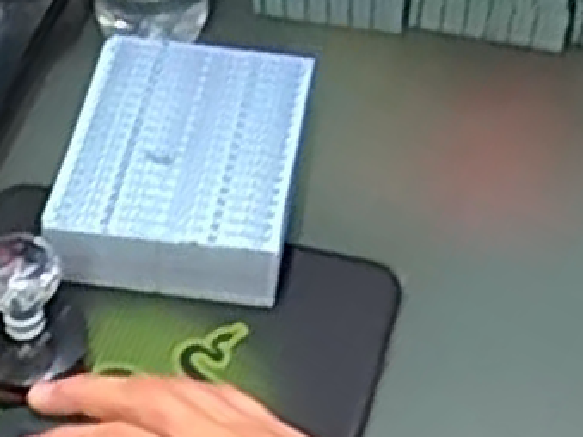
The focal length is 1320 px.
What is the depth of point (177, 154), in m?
0.643
